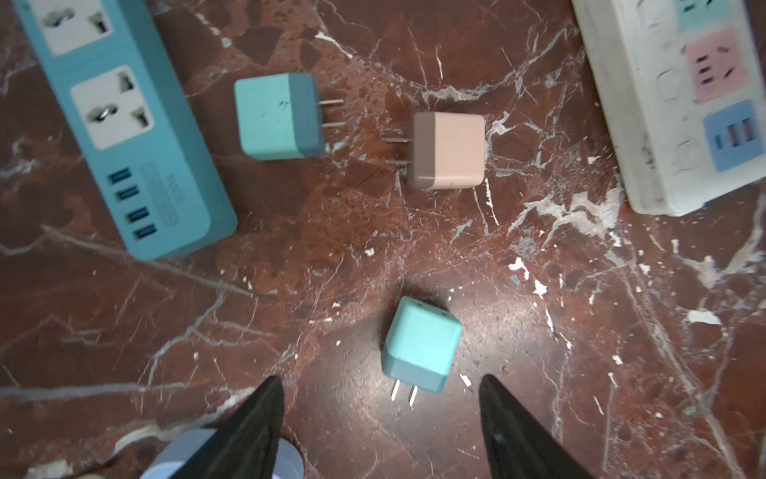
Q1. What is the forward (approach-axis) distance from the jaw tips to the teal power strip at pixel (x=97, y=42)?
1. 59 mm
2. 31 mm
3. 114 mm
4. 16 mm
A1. 3

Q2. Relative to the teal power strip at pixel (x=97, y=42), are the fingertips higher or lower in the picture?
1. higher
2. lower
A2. 2

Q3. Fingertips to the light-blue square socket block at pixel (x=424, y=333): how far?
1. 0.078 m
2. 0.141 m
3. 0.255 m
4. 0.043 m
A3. 1

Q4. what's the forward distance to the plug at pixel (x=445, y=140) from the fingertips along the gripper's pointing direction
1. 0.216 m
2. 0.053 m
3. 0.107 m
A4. 3

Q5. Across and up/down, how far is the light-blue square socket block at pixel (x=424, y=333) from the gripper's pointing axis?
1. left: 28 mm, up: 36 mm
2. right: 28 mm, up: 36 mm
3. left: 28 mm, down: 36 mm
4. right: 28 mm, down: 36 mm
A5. 4

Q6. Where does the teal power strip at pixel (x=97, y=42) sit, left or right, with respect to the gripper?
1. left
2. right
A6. 1

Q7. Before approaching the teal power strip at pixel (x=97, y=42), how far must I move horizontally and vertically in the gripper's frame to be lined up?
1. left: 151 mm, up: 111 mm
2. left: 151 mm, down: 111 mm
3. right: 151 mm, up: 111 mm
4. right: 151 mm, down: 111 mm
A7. 1

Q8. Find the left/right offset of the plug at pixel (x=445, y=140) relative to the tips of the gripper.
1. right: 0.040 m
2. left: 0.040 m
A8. 1

